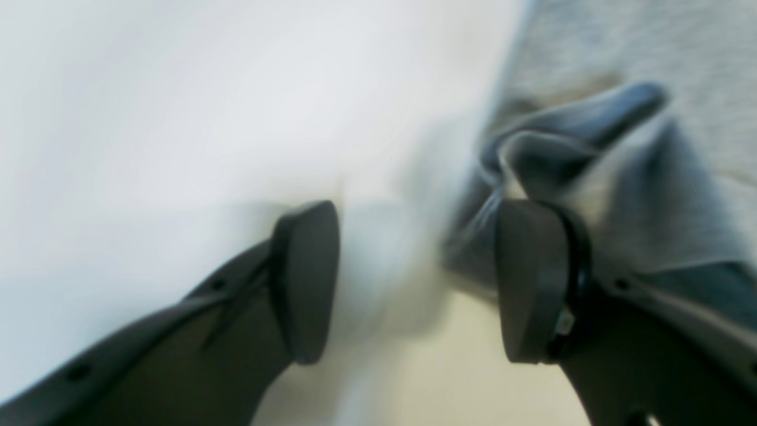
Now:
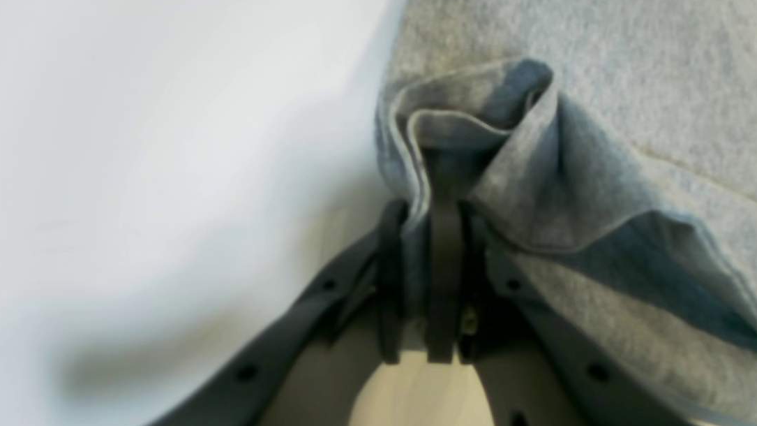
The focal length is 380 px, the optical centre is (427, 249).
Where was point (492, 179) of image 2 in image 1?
[591, 190]
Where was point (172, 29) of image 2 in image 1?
[319, 45]
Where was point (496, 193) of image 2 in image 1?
[593, 202]
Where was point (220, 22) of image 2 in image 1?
[357, 41]
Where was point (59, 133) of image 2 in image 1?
[231, 128]
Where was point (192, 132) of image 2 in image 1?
[336, 133]
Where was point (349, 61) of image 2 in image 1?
[463, 79]
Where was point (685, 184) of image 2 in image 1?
out of view
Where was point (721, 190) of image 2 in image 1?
out of view
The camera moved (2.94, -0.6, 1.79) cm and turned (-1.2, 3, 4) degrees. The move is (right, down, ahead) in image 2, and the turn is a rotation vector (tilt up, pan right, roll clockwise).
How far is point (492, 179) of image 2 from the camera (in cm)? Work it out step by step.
Same point in image 1: (591, 190)
Lens distortion: small
Corrected for the turn = (591, 190) rotated by (1.2, -3, -4) degrees = (564, 173)
Parallax in x = 564 - 492 = 72 px
Pixels from centre = 564 - 427 = 137 px
Depth = (focal length · move right - pixels from centre · move ahead) / parallax = (380 · 2.94 - 137 · 1.79) / 72 = (1117.2 - 245.23) / 72 = 871.97 / 72 = 12.1 cm
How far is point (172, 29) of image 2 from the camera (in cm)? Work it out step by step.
Same point in image 1: (319, 45)
Lens distortion: small
Corrected for the turn = (319, 45) rotated by (1.2, -3, -4) degrees = (281, 40)
Parallax in x = 281 - 172 = 109 px
Pixels from centre = 281 - 427 = -146 px
Depth = (focal length · move right - pixels from centre · move ahead) / parallax = (380 · 2.94 - (-146) · 1.79) / 109 = (1117.2 - (-261.34)) / 109 = 1378.54 / 109 = 12.6 cm
